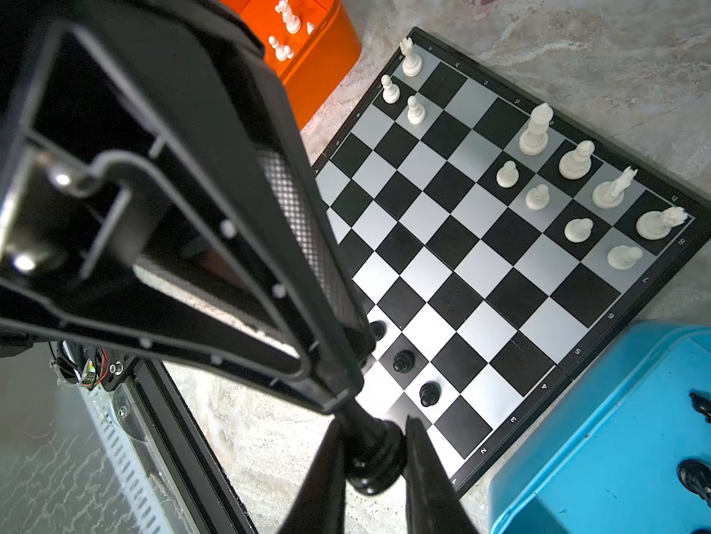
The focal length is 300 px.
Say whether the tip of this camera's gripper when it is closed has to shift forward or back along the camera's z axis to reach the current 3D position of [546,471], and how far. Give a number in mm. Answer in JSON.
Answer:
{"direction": "forward", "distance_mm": 78}

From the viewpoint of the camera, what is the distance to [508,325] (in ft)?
0.724

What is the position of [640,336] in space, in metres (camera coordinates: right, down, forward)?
(0.179, 0.041, 0.177)

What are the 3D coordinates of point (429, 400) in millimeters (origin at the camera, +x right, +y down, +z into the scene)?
(57, 94, 224)

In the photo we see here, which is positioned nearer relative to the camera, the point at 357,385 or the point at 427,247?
the point at 357,385

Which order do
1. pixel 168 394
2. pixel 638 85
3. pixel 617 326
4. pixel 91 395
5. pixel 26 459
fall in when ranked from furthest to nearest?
pixel 26 459 > pixel 91 395 > pixel 168 394 > pixel 638 85 > pixel 617 326

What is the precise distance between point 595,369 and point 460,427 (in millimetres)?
102

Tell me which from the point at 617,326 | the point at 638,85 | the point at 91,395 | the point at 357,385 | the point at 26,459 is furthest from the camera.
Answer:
the point at 26,459

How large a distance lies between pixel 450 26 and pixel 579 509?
0.391 m

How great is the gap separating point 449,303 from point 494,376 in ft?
0.196

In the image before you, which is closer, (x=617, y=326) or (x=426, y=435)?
(x=426, y=435)

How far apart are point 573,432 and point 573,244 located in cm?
11.8

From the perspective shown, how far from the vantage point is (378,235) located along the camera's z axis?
0.883 ft

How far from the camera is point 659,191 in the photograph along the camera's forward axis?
0.192 m

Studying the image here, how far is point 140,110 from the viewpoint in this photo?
0.042 m

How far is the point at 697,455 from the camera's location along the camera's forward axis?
182 mm

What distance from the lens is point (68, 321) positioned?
6.6cm

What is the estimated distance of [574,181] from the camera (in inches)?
8.38

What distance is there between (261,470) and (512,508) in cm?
23.6

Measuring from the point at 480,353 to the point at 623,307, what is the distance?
0.326ft

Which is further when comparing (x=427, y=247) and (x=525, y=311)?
(x=427, y=247)

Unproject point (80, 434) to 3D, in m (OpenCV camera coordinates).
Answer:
(-0.350, 0.200, 0.411)

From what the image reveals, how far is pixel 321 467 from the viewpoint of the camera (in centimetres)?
7.2

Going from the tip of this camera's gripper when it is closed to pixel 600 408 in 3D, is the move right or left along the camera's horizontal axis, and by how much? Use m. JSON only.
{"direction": "right", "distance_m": 0.137}

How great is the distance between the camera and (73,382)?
42.9 cm

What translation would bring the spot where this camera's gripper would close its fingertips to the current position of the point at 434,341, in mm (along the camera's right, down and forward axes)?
(60, 7, 146)

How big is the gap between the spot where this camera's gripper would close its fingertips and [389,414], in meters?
0.168
